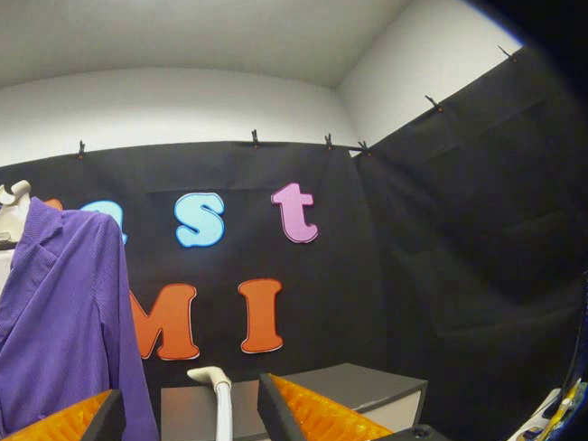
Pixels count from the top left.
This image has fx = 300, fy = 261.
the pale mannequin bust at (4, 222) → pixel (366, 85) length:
249.6 cm
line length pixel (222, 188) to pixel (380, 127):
148.3 cm
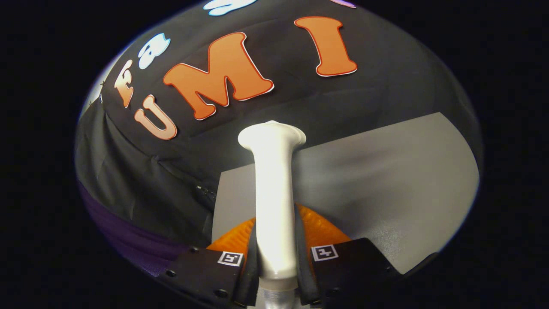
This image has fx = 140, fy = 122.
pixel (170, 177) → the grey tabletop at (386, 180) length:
119.7 cm
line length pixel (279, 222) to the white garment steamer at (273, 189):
3.6 cm
